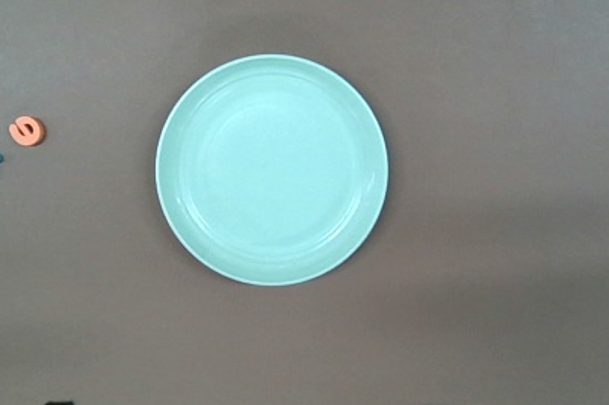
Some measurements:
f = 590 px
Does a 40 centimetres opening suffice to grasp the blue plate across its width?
Yes.
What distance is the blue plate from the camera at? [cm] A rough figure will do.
It's 52 centimetres away.
